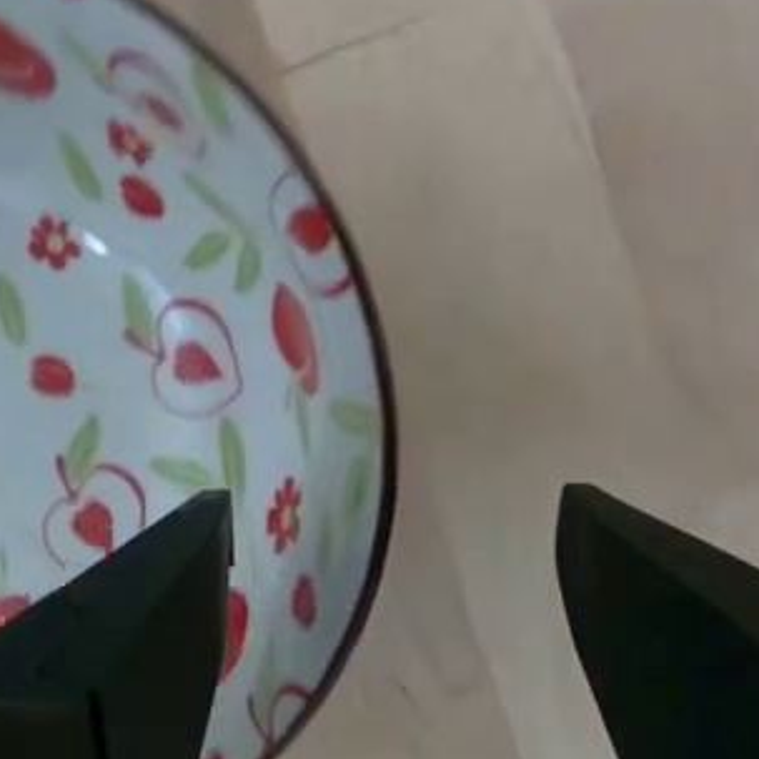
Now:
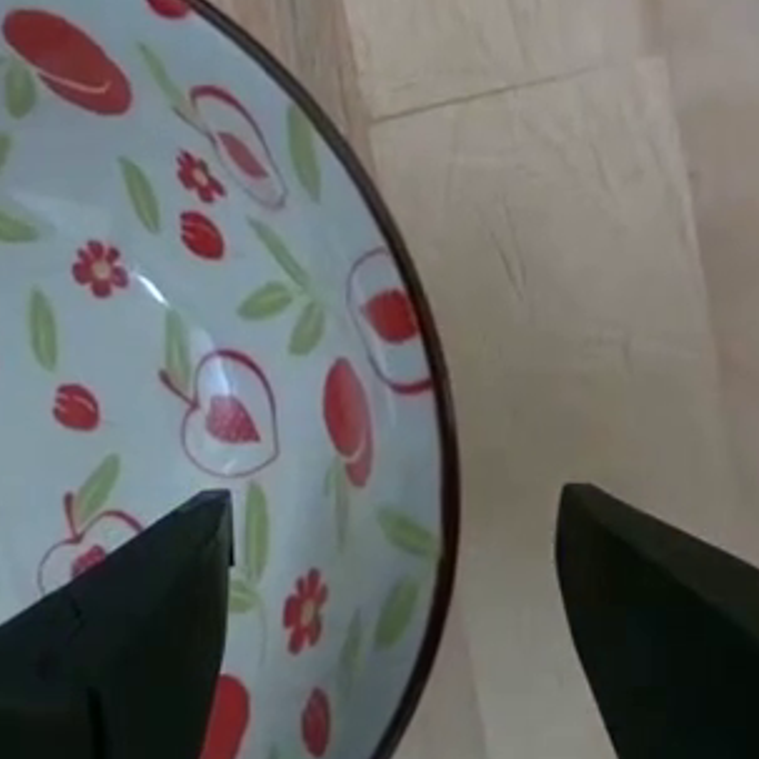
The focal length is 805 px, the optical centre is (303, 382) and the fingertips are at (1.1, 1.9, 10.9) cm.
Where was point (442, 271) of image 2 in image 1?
[363, 195]
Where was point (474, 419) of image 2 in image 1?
[400, 311]
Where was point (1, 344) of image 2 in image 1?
out of view
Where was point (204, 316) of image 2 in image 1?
[155, 272]
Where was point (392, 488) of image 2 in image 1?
[336, 383]
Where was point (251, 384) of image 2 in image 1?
[208, 327]
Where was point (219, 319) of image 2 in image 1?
[169, 272]
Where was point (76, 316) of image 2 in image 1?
[38, 291]
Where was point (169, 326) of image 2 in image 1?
[125, 287]
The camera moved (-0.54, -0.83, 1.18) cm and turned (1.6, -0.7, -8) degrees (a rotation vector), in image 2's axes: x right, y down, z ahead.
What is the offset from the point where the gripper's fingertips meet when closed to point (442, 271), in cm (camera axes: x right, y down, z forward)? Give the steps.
Same point in image 1: (363, 195)
Lens distortion: small
Without the rotation = (363, 195) rotated by (-1.6, 0.7, 8) degrees = (396, 229)
Disparity in x = 396 - 442 = -46 px
Pixels from centre = 396 - 303 = 93 px
Depth = (focal length * move right - pixels from centre * move ahead) / disparity = (805 * (-0.54) - 93 * 1.18) / (-46) = (-434.7 - 109.74) / (-46) = -544.44 / (-46) = 11.8 cm
Right of the camera = (x - centre x) * depth / focal length = (442 - 303) * 11.8 / 805 = 2.0 cm
Down from the camera = (y - centre y) * depth / focal length = (271 - 382) * 11.8 / 805 = -1.6 cm
From the fingertips = (right, down, depth) - fingertips = (2.0, -1.6, 11.8) - (1.1, 1.9, 10.9) = (0.9, -3.5, 0.9) cm
If I closed now, would that point be between the fingertips? no
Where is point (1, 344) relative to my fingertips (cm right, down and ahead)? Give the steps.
Same point in image 1: out of view, so can't triangulate
Estimated depth: about 12.9 cm
Right of the camera = (x - centre x) * depth / focal length = (1 - 303) * 12.9 / 805 = -4.8 cm
Down from the camera = (y - centre y) * depth / focal length = (344 - 382) * 12.9 / 805 = -0.6 cm
From the fingertips = (right, down, depth) - fingertips = (-4.8, -0.6, 12.9) - (1.1, 1.9, 10.9) = (-5.9, -2.5, 2.0) cm
If I closed now, would that point be between the fingertips? no
